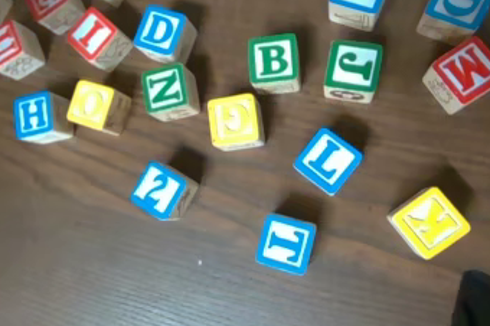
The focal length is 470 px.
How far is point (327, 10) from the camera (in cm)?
31.7
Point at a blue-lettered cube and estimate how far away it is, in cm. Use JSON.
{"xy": [329, 159], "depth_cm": 27.7}
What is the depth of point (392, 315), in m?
0.286
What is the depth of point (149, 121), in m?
0.343
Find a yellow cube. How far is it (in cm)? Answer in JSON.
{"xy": [237, 123], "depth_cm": 29.4}
